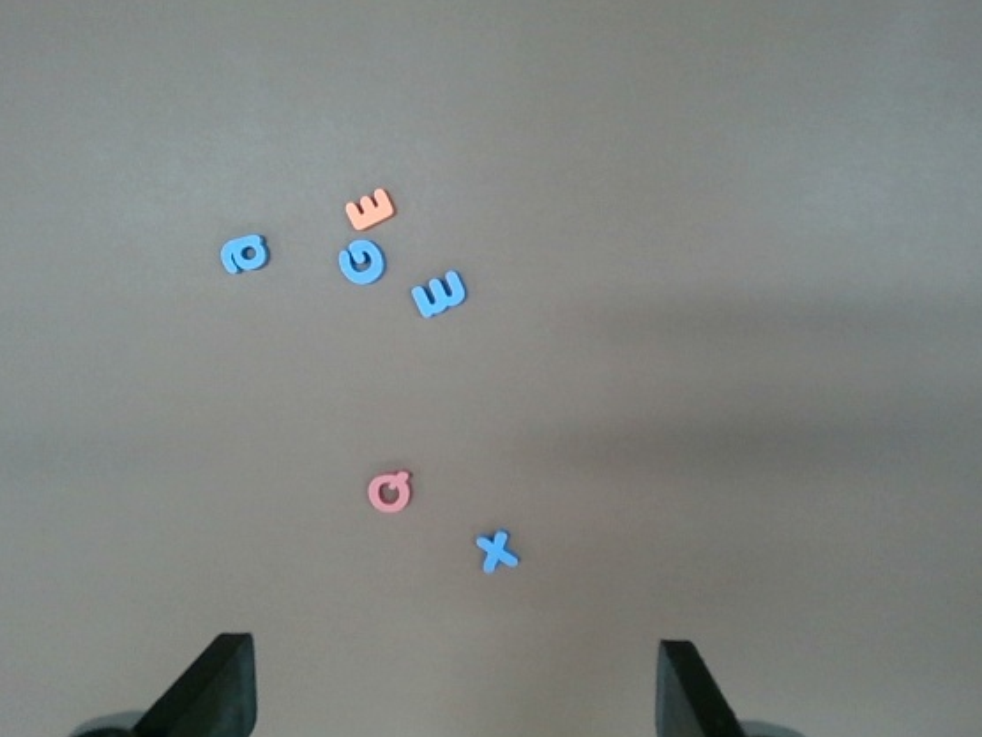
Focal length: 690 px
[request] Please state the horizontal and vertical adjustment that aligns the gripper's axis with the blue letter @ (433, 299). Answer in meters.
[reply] Left: 0.041 m; up: 0.117 m.
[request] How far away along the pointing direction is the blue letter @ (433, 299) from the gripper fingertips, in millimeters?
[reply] About 365 mm.
